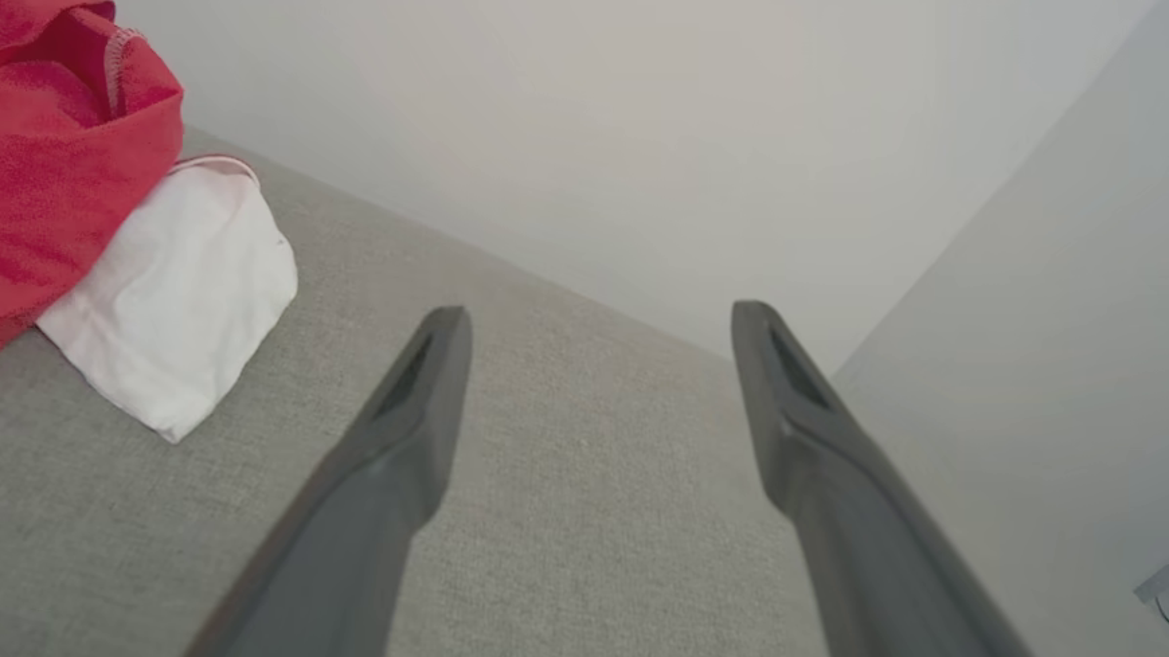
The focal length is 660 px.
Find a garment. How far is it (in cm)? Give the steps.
Position in the image: (161, 323)
Endpoints: (100, 391), (266, 206)
Size in the image = √((266 − 100)² + (391 − 206)²) = 249 px
Actual size ≈ 9.4 cm
Depth = focal length × actual size ÷ size in the image = 660 × 9.4 ÷ 249 = 24.9 cm
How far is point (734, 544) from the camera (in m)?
0.332
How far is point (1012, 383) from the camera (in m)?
0.945
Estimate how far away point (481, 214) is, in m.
0.680
